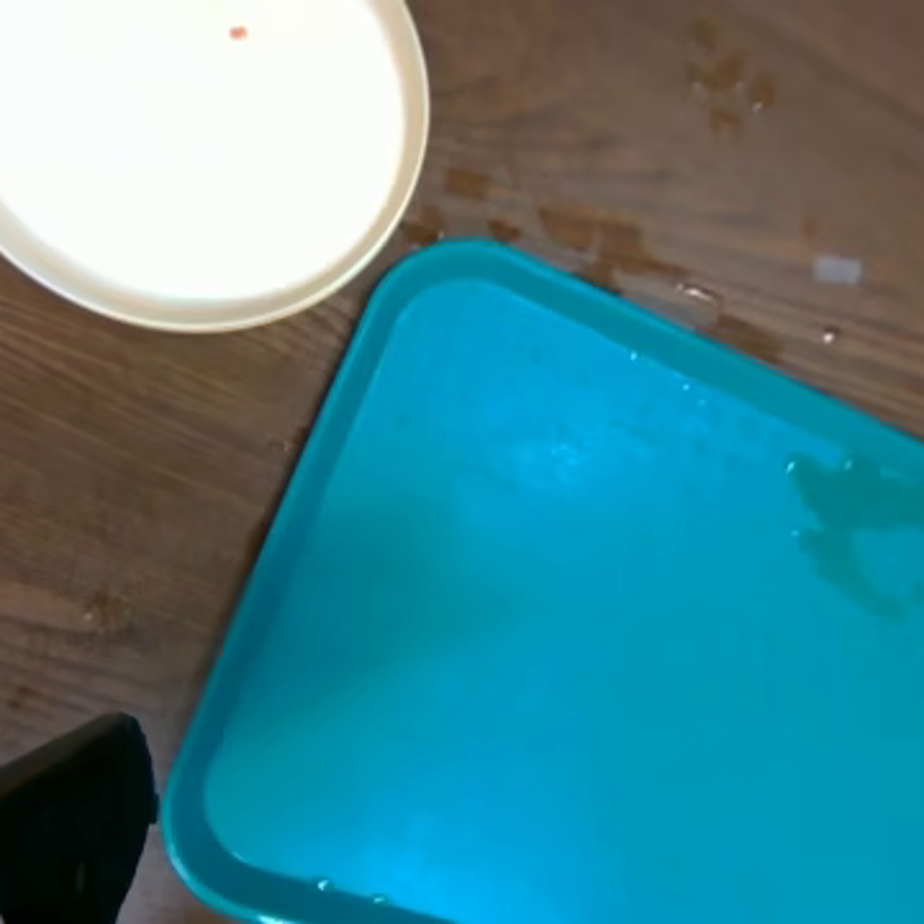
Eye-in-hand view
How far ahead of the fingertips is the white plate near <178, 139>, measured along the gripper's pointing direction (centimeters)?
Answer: 28.9 cm
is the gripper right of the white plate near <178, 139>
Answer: yes
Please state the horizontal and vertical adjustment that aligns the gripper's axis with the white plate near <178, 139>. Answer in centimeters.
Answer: left 15.4 cm; up 4.3 cm
